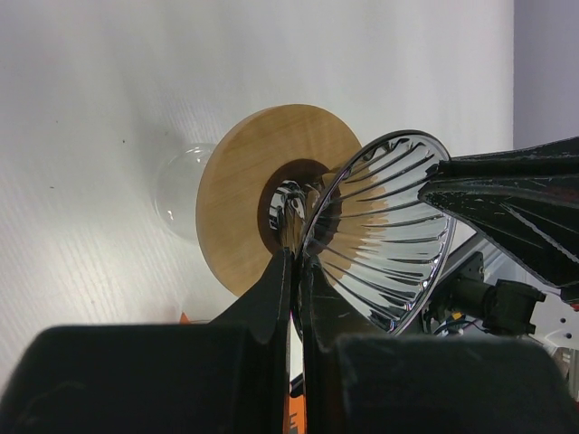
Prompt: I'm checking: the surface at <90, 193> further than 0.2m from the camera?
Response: Yes.

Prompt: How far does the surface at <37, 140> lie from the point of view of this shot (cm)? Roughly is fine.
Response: 24

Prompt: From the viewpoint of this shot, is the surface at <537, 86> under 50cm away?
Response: No.

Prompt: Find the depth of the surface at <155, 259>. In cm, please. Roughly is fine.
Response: 30

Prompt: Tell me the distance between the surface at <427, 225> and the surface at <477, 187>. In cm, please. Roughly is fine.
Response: 4

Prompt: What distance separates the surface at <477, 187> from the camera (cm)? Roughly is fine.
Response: 16

